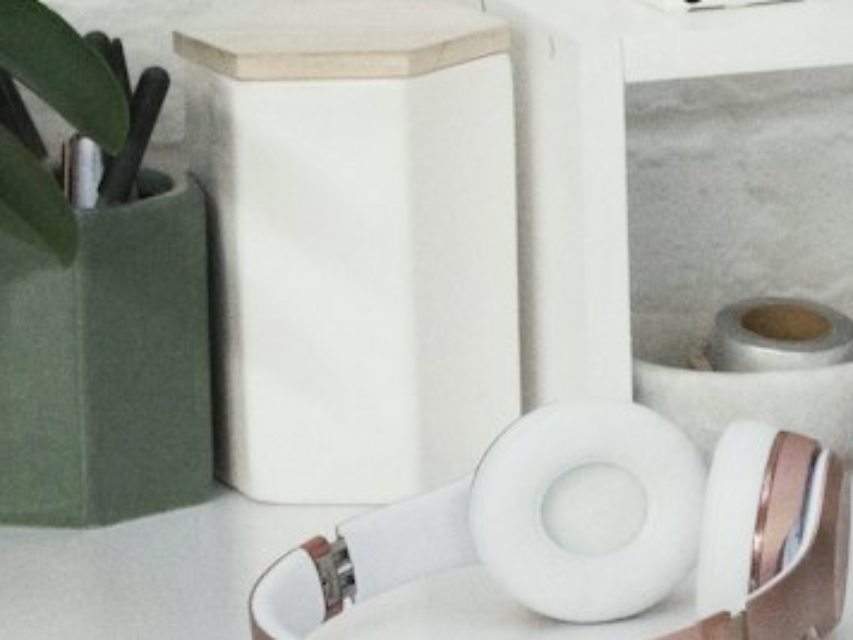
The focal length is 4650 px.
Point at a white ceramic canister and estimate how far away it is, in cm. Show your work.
Pixel: (358, 245)
Endpoints: (348, 5), (367, 499)
Size in the image = √((367 − 348)² + (499 − 5)²) = 494 px
Real size ≈ 16.2 cm
Depth = focal length × real size ÷ size in the image = 4650 × 16.2 ÷ 494 = 152.5 cm
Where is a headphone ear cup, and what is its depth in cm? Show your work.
Pixel: (588, 509)
Endpoints: (470, 533), (705, 482)
Size in the image = √((705 − 470)² + (533 − 482)²) = 240 px
Real size ≈ 7.3 cm
Depth = focal length × real size ÷ size in the image = 4650 × 7.3 ÷ 240 = 141.4 cm
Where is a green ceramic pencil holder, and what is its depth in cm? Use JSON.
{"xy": [68, 363], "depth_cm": 150.5}
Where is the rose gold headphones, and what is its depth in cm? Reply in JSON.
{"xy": [573, 562], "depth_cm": 140.6}
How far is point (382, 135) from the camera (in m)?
1.521
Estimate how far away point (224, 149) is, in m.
1.537
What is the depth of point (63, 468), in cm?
150.9
